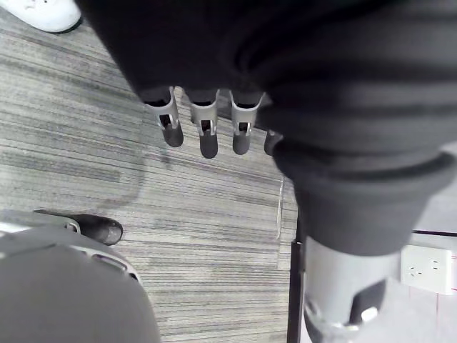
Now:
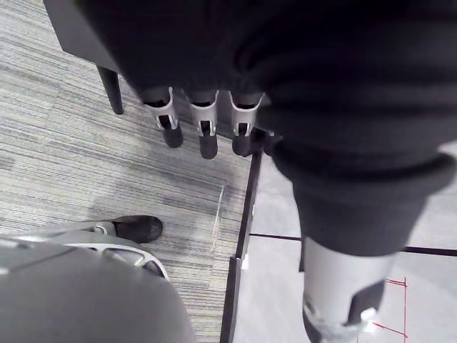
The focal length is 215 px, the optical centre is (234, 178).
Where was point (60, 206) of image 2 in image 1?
[161, 210]
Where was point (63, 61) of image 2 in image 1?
hidden
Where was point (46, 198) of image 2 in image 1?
[150, 203]
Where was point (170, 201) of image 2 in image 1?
[242, 197]
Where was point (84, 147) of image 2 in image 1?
[173, 156]
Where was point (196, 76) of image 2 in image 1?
on the gripper
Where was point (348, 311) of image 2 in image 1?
moved
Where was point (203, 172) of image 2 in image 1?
[265, 170]
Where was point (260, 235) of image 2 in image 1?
hidden
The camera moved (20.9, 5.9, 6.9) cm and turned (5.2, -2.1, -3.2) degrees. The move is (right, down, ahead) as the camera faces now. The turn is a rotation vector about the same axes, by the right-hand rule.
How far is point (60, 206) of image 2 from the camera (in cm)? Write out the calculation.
Match in image 1: (161, 210)
Lens distortion: small
Without the rotation = (161, 210) rotated by (-5.2, 2.1, 3.2) degrees = (166, 226)
Parallax in x = 166 - 60 = 106 px
Pixels from centre = 166 - 234 = -68 px
Depth = (focal length · move right - pixels from centre · move ahead) / parallax = (215 · 20.9 - (-68) · 6.9) / 106 = (4493.5 - (-469.2)) / 106 = 4962.7 / 106 = 46.8 cm
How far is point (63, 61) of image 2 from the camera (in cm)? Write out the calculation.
Match in image 1: hidden, so can't triangulate
Depth ≈ 50.6 cm
